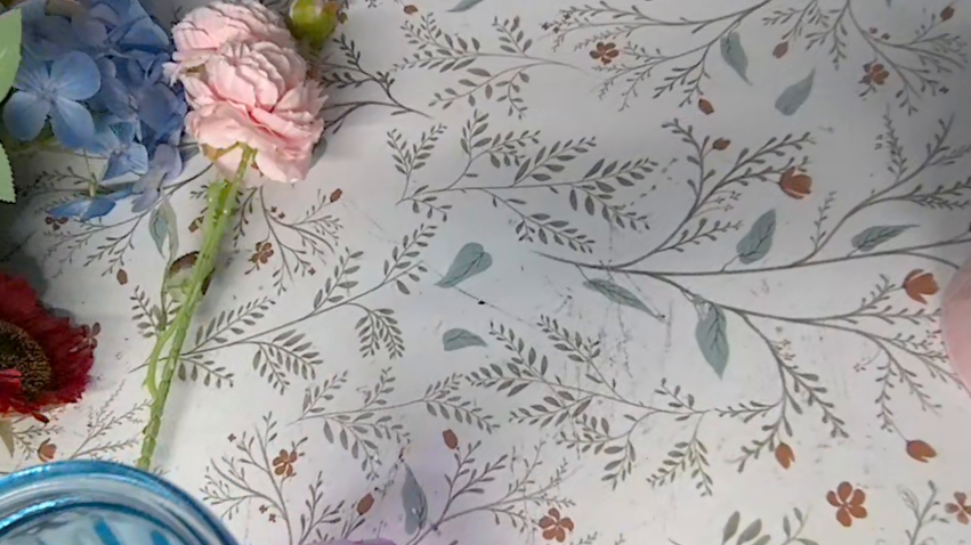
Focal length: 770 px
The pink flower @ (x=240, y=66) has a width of 2.7 inches.
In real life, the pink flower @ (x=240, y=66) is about 3.9 inches long.
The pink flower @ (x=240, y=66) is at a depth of 14.8 inches.
